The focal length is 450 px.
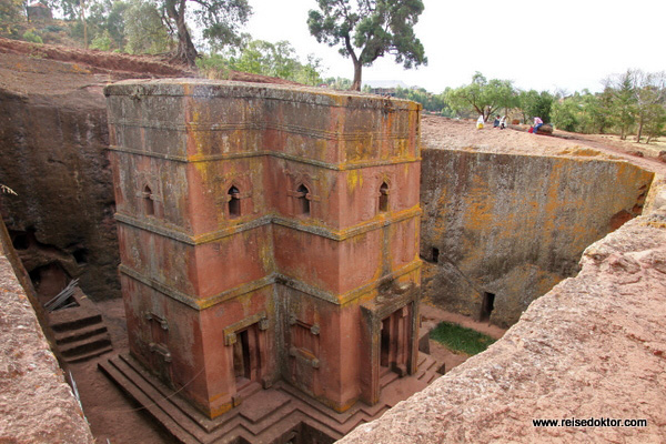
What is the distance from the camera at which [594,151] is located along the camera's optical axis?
1234cm

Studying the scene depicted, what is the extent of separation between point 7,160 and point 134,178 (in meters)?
5.83

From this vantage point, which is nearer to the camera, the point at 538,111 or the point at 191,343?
the point at 191,343

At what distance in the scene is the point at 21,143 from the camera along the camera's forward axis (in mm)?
11391

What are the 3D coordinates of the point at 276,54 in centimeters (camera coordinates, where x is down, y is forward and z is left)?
(-1099, 2970, 369)

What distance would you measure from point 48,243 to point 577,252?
1383 centimetres

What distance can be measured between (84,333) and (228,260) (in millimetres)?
4875

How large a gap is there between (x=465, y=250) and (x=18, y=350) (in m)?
11.8

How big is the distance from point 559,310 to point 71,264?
42.5 ft

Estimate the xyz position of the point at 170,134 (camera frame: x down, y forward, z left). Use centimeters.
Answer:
(-132, 686, 247)

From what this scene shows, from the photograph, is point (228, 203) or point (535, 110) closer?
point (228, 203)

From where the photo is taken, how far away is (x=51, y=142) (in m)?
11.8

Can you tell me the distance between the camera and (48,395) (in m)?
2.39

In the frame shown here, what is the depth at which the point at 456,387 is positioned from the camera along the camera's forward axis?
2396 millimetres

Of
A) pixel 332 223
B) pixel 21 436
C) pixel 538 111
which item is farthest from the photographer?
pixel 538 111

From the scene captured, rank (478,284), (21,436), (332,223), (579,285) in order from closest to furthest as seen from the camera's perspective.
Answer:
1. (21,436)
2. (579,285)
3. (332,223)
4. (478,284)

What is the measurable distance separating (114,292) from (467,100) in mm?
18776

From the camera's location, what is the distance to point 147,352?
28.5 ft

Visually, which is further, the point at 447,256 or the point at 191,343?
the point at 447,256

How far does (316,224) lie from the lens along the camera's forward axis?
24.2ft

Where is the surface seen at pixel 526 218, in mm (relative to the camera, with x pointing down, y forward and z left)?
(-102, 11844, -5080)

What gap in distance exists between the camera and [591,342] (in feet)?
9.07

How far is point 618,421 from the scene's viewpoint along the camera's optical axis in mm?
2211
